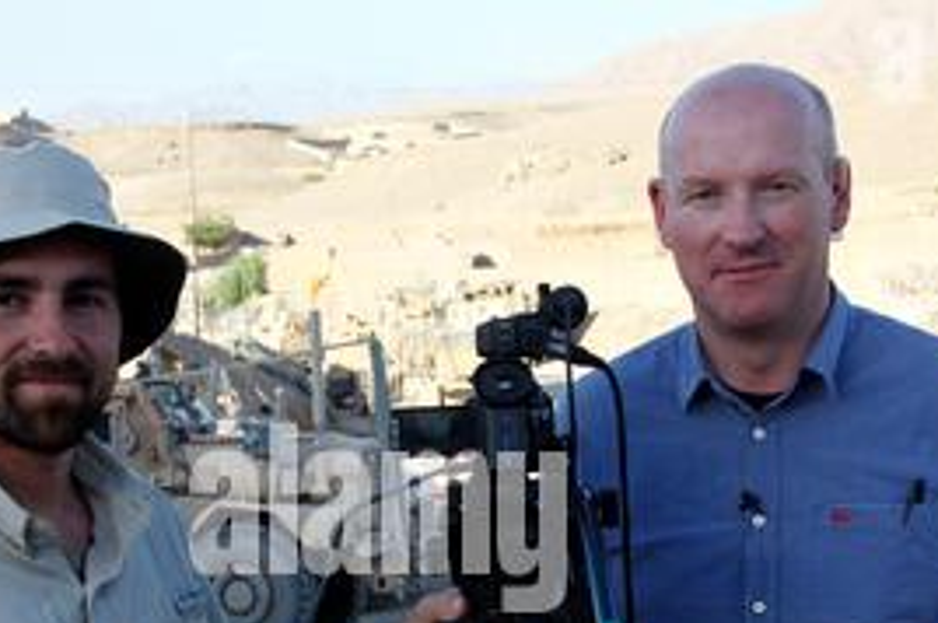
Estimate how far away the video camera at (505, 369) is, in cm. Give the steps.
Endpoints: (410, 453), (578, 286)
Actual span ≈ 24.6 cm
Span in the image = √((578 - 410)² + (453 - 286)²) = 237 px
Focal length ≈ 2190 px
Depth = focal length × actual span / span in the image = 2190 × 24.6 / 237 = 227.3 cm
